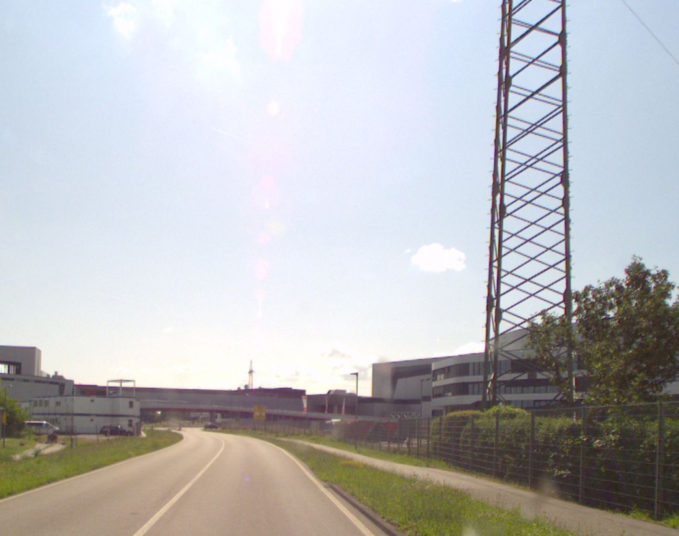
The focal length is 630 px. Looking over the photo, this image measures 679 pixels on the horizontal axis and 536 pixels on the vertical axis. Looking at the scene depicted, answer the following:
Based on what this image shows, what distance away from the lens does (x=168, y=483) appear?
15.1m

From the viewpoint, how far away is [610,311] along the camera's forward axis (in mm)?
16269

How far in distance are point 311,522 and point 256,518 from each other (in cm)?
100

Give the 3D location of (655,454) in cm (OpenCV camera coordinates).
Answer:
(536, 322, 1134)

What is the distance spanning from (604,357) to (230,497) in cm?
977

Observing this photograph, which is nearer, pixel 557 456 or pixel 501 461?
pixel 557 456

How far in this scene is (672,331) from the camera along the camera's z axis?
638 inches

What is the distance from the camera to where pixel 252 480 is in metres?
16.1

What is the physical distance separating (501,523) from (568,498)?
5.34 m

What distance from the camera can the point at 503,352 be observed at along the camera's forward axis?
32.8 m

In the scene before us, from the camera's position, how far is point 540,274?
30594 millimetres

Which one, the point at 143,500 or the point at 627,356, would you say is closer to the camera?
the point at 143,500

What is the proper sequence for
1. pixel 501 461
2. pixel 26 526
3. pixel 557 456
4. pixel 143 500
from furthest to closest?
pixel 501 461 > pixel 557 456 > pixel 143 500 > pixel 26 526

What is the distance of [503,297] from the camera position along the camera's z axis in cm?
3008

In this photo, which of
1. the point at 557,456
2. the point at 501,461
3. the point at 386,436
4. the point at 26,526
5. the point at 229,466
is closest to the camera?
the point at 26,526

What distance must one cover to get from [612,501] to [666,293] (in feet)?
19.2

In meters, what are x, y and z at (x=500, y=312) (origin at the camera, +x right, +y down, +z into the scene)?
(7.94, 2.43, 34.15)

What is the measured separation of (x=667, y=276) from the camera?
629 inches

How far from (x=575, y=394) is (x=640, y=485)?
3.87 meters

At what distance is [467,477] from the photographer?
18.3 metres

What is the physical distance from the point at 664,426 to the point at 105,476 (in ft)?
45.0

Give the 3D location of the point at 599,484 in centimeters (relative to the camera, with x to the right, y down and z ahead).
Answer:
(548, 461, 1378)
